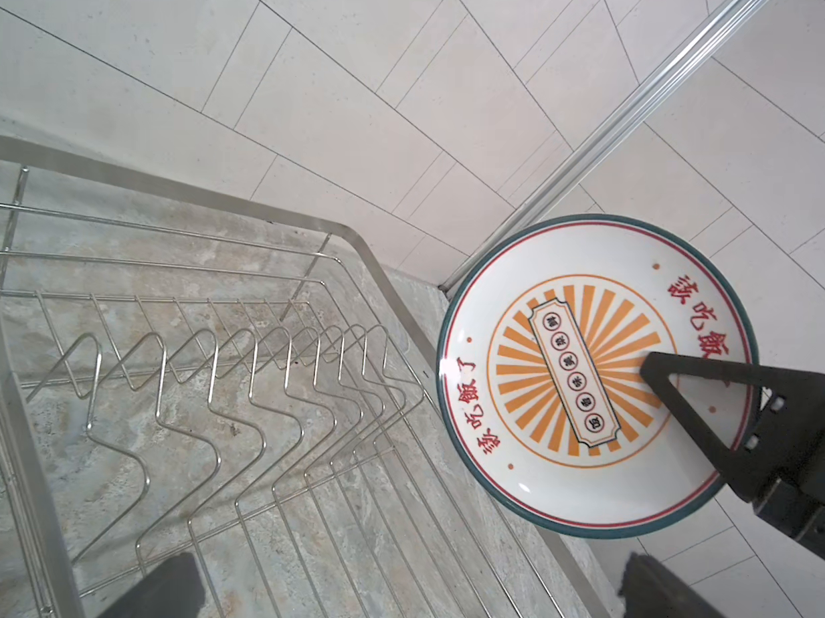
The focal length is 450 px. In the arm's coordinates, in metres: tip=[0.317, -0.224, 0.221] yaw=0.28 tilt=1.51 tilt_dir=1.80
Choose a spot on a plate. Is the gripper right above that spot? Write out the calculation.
Plate: at (593, 291)
Spot straight below the gripper: below the picture
Gap right in the picture ≈ 0.115 m
Gap up in the picture ≈ 0.194 m
Picture right, in the arm's axes = (cos(yaw), sin(yaw)) = (cos(0.28), sin(0.28)) = (0.961, 0.276)
Picture up, in the arm's axes = (-sin(yaw), cos(yaw)) = (-0.276, 0.961)
Move = gap right × picture right + gap up × picture up = 0.115 × (0.961, 0.276) + 0.194 × (-0.276, 0.961) = (0.057, 0.218) m
New position = tip + move = (0.317, -0.224) + (0.057, 0.218) = (0.374, -0.006) m
Length of the move = √(0.057² + 0.218²) = 0.225 m
Lined up (within 0.02 m)? 0.225 ≥ 0.02, so no
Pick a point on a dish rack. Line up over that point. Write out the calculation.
Dish rack: at (197, 347)
Spot straight below the gripper: below the picture
Gap right in the picture ≈ -0.054 m
Gap up in the picture ≈ 0.257 m
Picture right, in the arm's axes = (cos(yaw), sin(yaw)) = (cos(0.28), sin(0.28)) = (0.961, 0.276)
Picture up, in the arm's axes = (-sin(yaw), cos(yaw)) = (-0.276, 0.961)
Move = gap right × picture right + gap up × picture up = -0.054 × (0.961, 0.276) + 0.257 × (-0.276, 0.961) = (-0.123, 0.232) m
New position = tip + move = (0.317, -0.224) + (-0.123, 0.232) = (0.194, 0.008) m
Length of the move = √((-0.123)² + 0.232²) = 0.263 m
Lined up already (within 0.02 m)? 0.263 ≥ 0.02, so no
